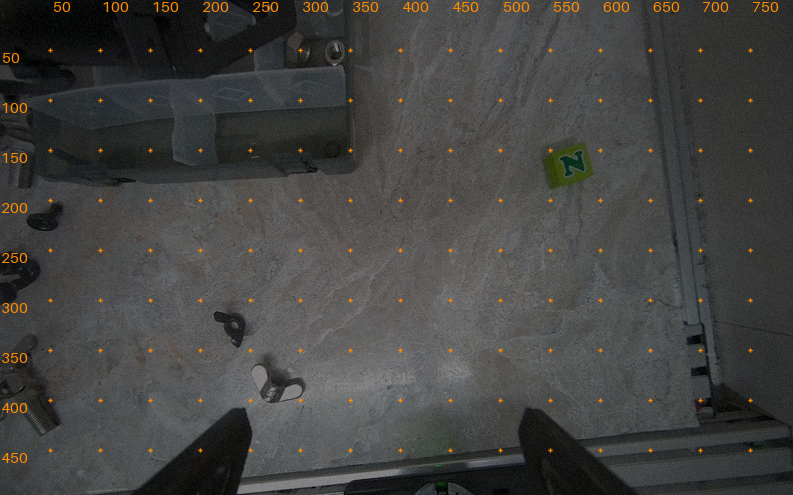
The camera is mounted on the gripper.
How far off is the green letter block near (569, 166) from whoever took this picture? 24.6 centimetres
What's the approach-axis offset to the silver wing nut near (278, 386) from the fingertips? 14.2 centimetres
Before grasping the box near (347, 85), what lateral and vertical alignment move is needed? 2.6 centimetres to the left; 11.0 centimetres up
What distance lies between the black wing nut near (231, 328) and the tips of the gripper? 25.7 centimetres
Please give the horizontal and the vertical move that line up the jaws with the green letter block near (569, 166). 16.8 centimetres to the right; 5.1 centimetres up
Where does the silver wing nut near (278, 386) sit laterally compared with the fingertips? 10.5 centimetres to the left
